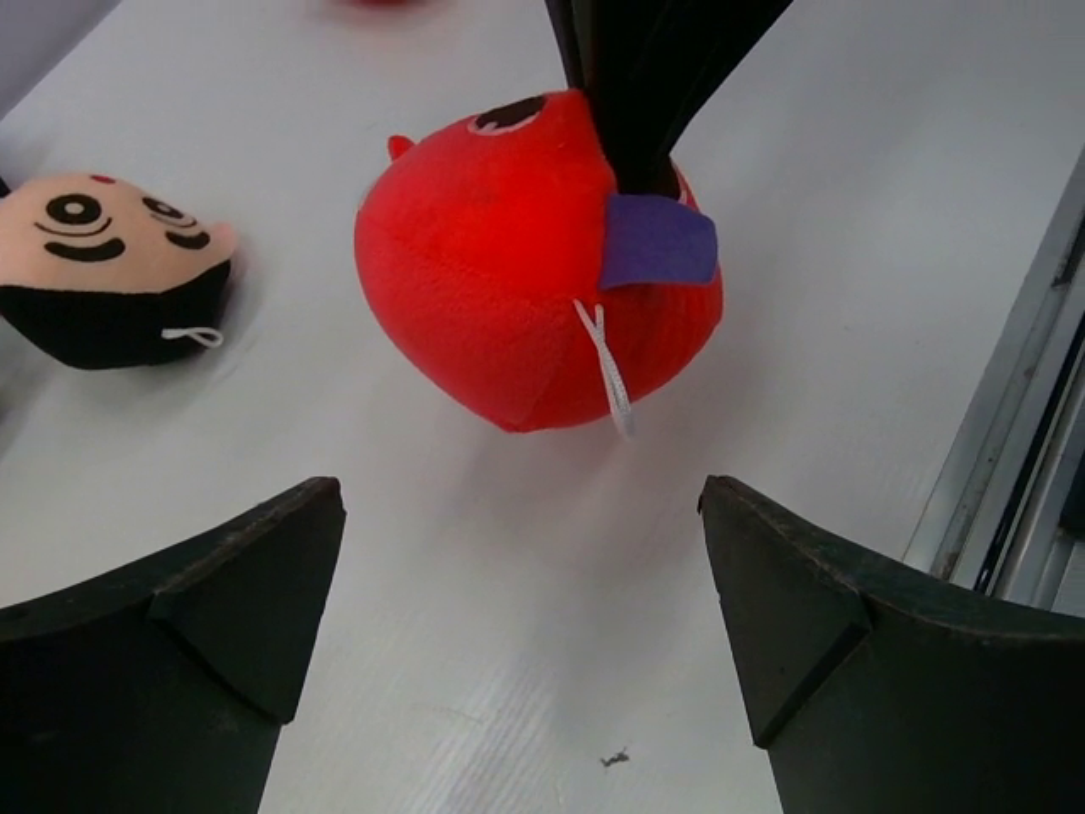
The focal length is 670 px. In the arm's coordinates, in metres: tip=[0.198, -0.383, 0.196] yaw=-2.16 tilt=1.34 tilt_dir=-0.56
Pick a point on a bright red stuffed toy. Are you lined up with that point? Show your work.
Bright red stuffed toy: pixel (536, 245)
Going straight down, the gripper lands at: (590, 617)
Gap right in the image: about 0.005 m, ignoring height (the point only appears left of the landing spot because of the viewpoint)
Gap up in the image: about 0.057 m
Image right, in the arm's axes = (cos(yaw), sin(yaw)) = (cos(-2.16), sin(-2.16)) = (-0.556, -0.831)
Image up, in the arm's axes = (-sin(yaw), cos(yaw)) = (0.831, -0.556)
Move = gap right * image right + gap up * image up = 0.005 * (-0.556, -0.831) + 0.057 * (0.831, -0.556) = (0.045, -0.036) m
Goal = tip + move = (0.198, -0.383) + (0.045, -0.036) = (0.243, -0.419) m
Length of the move = sqrt(0.045^2 + (-0.036)^2) = 0.058 m
Lined up (within 0.02 m)? 0.058 >= 0.02, so no
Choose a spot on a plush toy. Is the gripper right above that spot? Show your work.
Plush toy: pixel (114, 278)
Going straight down, the gripper lands at: (590, 617)
Gap right in the image: about -0.223 m
Gap up in the image: about 0.153 m
Image right, in the arm's axes = (cos(yaw), sin(yaw)) = (cos(-2.16), sin(-2.16)) = (-0.556, -0.831)
Image up, in the arm's axes = (-sin(yaw), cos(yaw)) = (0.831, -0.556)
Move = gap right * image right + gap up * image up = -0.223 * (-0.556, -0.831) + 0.153 * (0.831, -0.556) = (0.251, 0.100) m
Goal = tip + move = (0.198, -0.383) + (0.251, 0.100) = (0.449, -0.283) m
Length of the move = sqrt(0.251^2 + 0.100^2) = 0.270 m
Lined up (within 0.02 m)? 0.270 >= 0.02, so no
